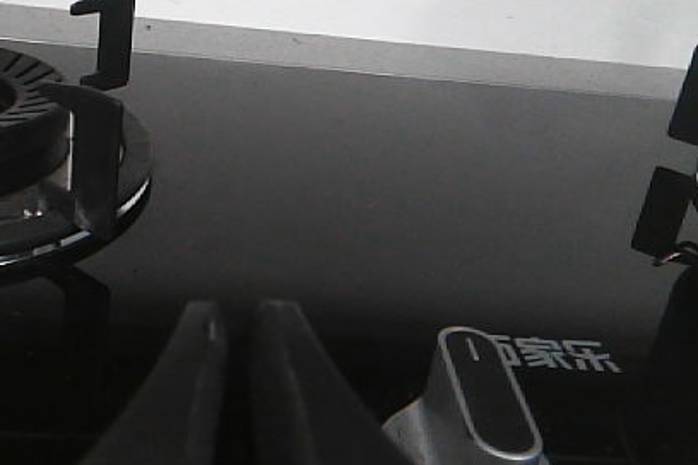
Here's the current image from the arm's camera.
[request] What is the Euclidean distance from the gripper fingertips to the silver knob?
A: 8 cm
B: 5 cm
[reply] A
